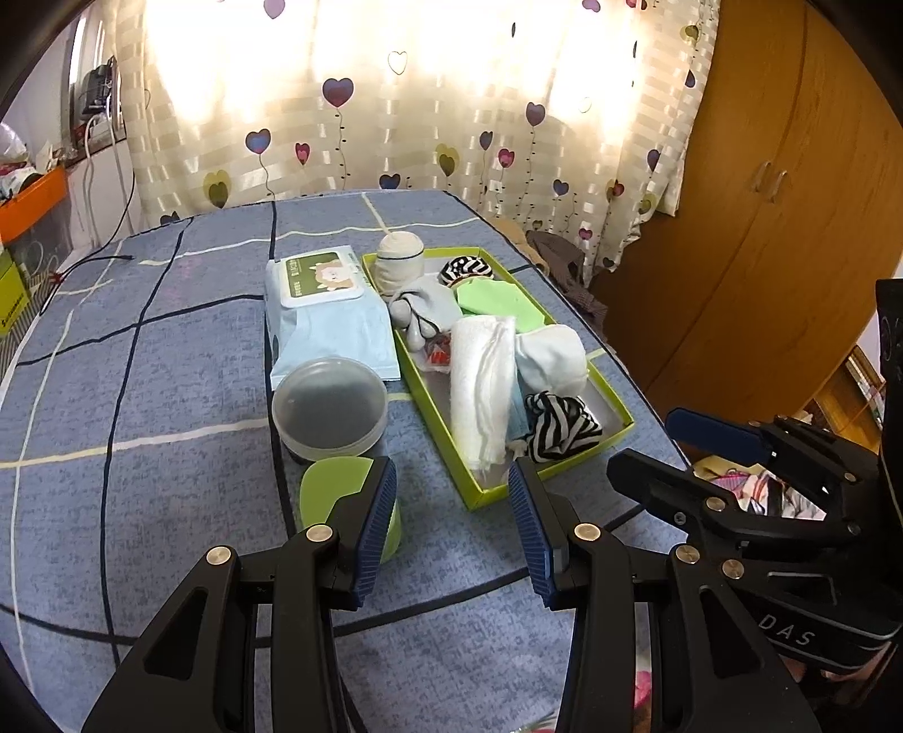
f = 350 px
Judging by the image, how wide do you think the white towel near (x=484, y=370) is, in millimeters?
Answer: I'd estimate 40 mm.
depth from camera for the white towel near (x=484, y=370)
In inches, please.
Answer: About 8.9 in.
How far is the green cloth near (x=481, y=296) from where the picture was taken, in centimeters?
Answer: I'd say 31.1 cm.
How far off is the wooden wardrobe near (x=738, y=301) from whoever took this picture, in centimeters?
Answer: About 66.3 cm from the camera.
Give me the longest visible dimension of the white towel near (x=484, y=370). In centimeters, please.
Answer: 10.4 cm end to end.
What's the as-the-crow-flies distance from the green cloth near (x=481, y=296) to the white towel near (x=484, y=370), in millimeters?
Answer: Best guess: 111 mm.
